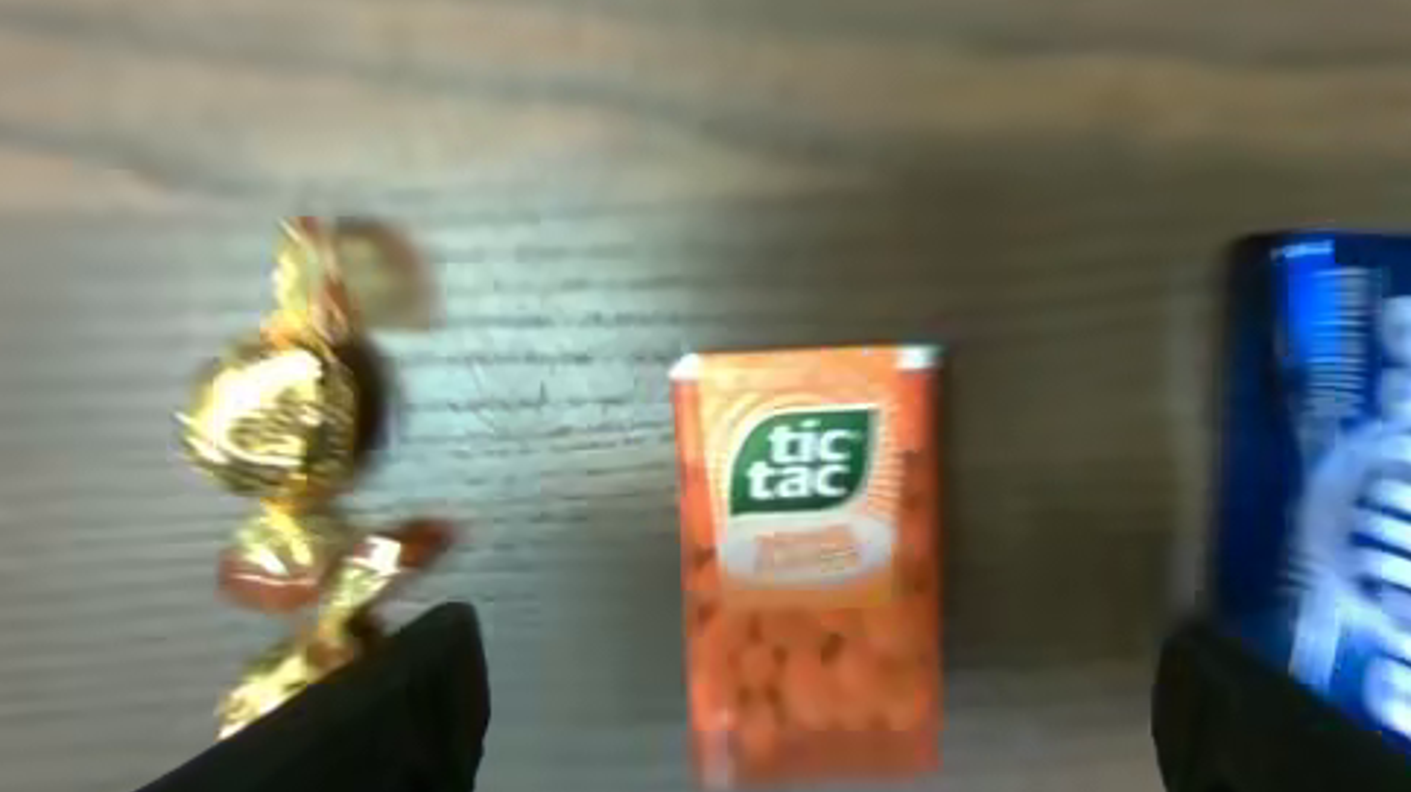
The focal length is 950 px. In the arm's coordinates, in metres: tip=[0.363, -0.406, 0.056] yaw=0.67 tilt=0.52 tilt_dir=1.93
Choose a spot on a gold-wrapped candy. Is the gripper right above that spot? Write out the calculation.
Gold-wrapped candy: at (281, 422)
Going straight down, the gripper lands at: (772, 580)
Gap right in the image ~ -0.073 m
Gap up in the image ~ 0.021 m
Image right, in the arm's axes = (cos(yaw), sin(yaw)) = (cos(0.67), sin(0.67)) = (0.784, 0.621)
Image up, in the arm's axes = (-sin(yaw), cos(yaw)) = (-0.621, 0.784)
Move = gap right * image right + gap up * image up = -0.073 * (0.784, 0.621) + 0.021 * (-0.621, 0.784) = (-0.070, -0.029) m
Target = tip + move = (0.363, -0.406) + (-0.070, -0.029) = (0.293, -0.435) m
Length of the move = sqrt((-0.070)**2 + (-0.029)**2) = 0.076 m
Lined up (within 0.02 m)? 0.076 >= 0.02, so no
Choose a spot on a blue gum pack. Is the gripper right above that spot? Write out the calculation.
Blue gum pack: at (1383, 530)
Going straight down, the gripper lands at: (772, 580)
Gap right in the image ~ 0.084 m
Gap up in the image ~ 0.009 m
Image right, in the arm's axes = (cos(yaw), sin(yaw)) = (cos(0.67), sin(0.67)) = (0.784, 0.621)
Image up, in the arm's axes = (-sin(yaw), cos(yaw)) = (-0.621, 0.784)
Move = gap right * image right + gap up * image up = 0.084 * (0.784, 0.621) + 0.009 * (-0.621, 0.784) = (0.060, 0.059) m
Target = tip + move = (0.363, -0.406) + (0.060, 0.059) = (0.423, -0.347) m
Length of the move = sqrt(0.060**2 + 0.059**2) = 0.084 m
Lined up (within 0.02 m)? 0.084 >= 0.02, so no
